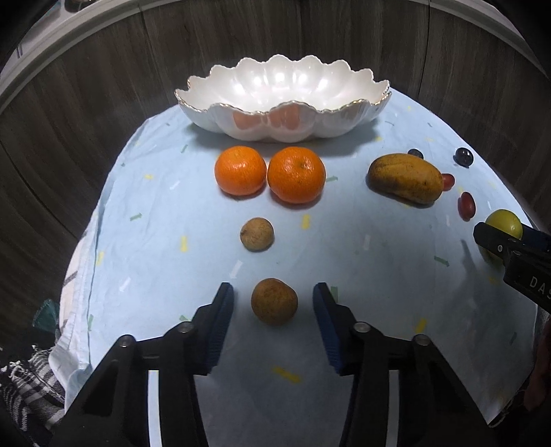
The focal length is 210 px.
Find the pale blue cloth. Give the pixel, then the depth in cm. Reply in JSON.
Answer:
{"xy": [379, 275], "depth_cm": 13.0}

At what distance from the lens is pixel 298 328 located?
0.115m

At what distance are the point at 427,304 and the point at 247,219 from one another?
152 millimetres

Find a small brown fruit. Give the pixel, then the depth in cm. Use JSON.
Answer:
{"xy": [274, 301], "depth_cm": 10.8}

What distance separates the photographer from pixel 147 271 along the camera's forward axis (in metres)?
0.144

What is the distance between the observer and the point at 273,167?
154 millimetres

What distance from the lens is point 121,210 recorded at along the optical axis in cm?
18.4

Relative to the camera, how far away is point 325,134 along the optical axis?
19.3 cm

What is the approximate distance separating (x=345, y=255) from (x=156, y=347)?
0.417 feet

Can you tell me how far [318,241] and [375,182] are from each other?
0.079 metres

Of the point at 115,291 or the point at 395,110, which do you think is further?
the point at 395,110

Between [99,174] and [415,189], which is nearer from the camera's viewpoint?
[415,189]

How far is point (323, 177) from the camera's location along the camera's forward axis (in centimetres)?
15.5

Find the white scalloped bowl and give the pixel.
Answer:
[282,100]

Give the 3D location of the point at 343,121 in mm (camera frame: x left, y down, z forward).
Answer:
(-64, -103, 167)

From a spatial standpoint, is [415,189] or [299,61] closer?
[415,189]

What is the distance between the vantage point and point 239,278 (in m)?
0.138

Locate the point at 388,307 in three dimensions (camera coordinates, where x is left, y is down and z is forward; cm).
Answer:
(-7.4, 4.8, 11.6)

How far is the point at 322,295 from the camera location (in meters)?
0.101

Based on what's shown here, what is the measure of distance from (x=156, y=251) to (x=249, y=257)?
0.079 m
